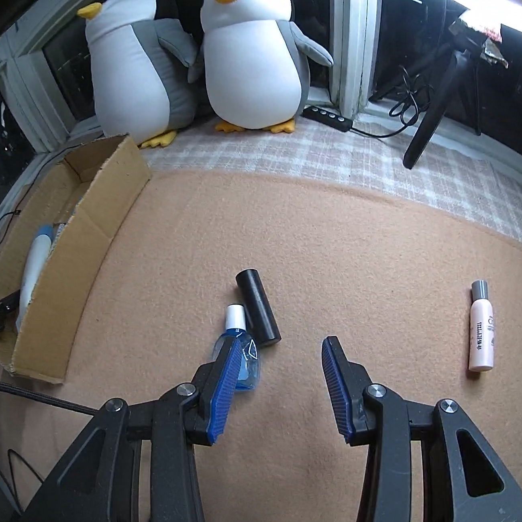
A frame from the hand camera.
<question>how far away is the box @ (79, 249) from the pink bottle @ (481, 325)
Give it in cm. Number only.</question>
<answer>33.1</answer>
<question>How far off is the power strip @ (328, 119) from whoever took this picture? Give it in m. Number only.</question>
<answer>0.270</answer>
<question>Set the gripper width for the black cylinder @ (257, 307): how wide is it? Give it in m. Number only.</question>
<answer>0.017</answer>
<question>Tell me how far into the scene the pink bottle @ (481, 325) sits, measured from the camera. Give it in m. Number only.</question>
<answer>0.138</answer>
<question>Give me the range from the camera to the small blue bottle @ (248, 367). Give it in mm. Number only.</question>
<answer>143</answer>
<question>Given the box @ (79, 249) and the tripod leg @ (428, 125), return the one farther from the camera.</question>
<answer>tripod leg</answer>
